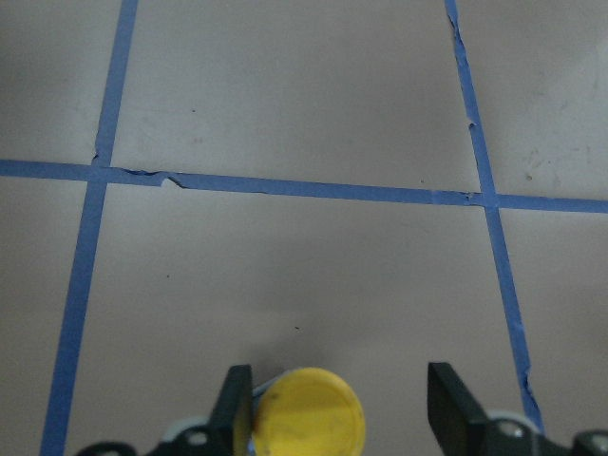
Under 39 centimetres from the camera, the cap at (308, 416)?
Yes.
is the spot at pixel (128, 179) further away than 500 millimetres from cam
No.
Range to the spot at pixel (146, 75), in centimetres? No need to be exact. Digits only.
28
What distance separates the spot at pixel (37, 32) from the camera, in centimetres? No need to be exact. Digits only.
28
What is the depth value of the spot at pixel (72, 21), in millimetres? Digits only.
287
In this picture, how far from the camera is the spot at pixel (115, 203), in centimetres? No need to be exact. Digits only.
24
